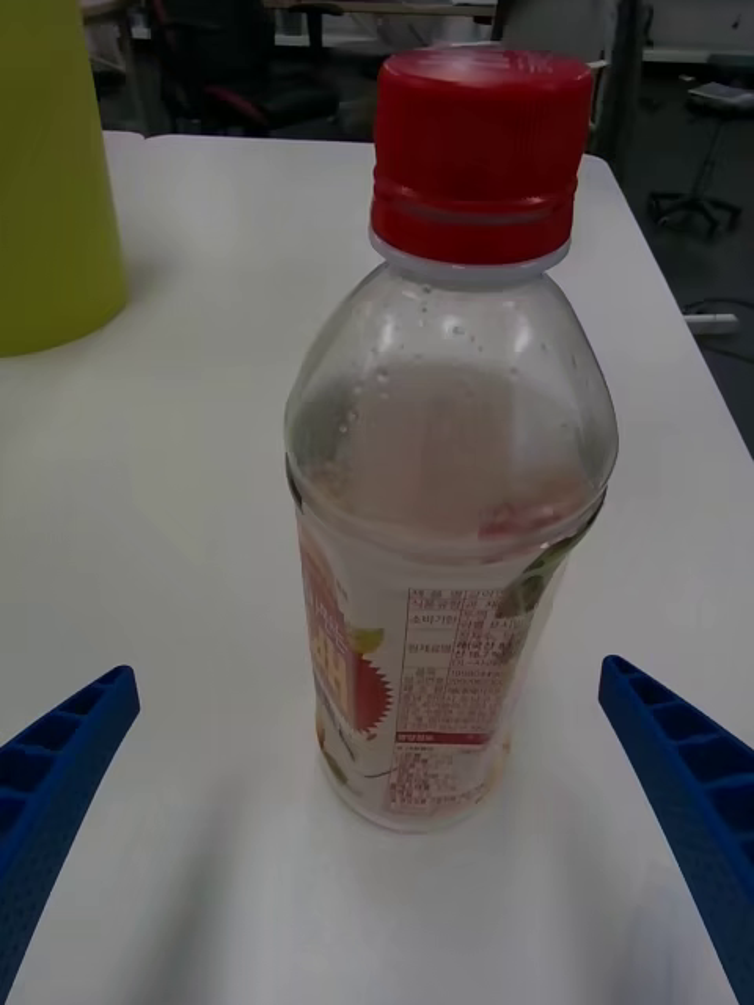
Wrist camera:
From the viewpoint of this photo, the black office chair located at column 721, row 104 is 2.77m away.
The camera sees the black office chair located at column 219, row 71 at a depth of 2.43m.
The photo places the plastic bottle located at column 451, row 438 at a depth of 0.10m.
